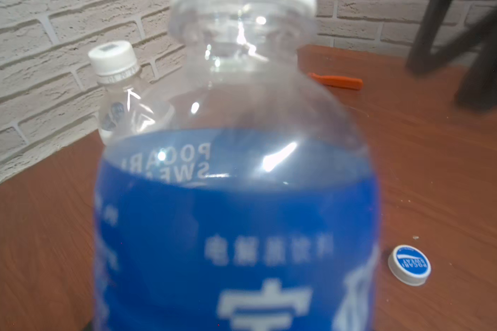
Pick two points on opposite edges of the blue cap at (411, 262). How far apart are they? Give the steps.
Real size ~ 3.5 cm
Edges: (399, 280), (420, 250)
Size in pixels = sqrt((420 - 399)**2 + (280 - 250)**2) = 37 px
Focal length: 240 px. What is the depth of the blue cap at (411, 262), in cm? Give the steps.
Distance from the camera = focal length * real size / size in pixels = 240 * 3.5 / 37 = 22.7 cm
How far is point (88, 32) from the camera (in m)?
0.493
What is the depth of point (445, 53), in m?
0.142
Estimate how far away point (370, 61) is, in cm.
56.7
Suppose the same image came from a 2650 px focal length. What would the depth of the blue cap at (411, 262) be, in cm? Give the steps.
Distance from the camera = focal length * real size / size in pixels = 2650 * 3.5 / 37 = 250.7 cm
